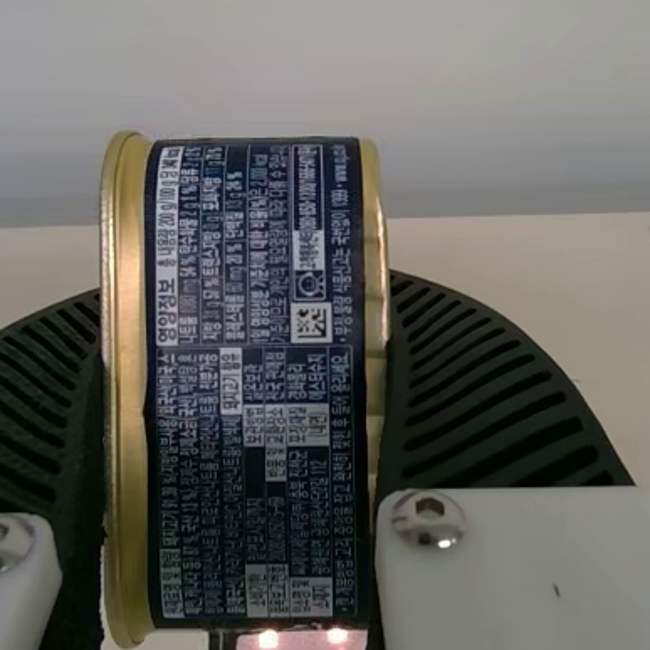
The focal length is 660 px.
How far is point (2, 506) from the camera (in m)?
0.076
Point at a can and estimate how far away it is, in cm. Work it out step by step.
Position in the image: (256, 388)
Endpoints: (245, 140), (245, 632)
Span in the image = 632 − 140 = 492 px
Actual span ≈ 7.7 cm
Depth = focal length × actual span / span in the image = 660 × 7.7 / 492 = 10.3 cm
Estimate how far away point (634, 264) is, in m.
0.336
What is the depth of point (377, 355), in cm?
10.2
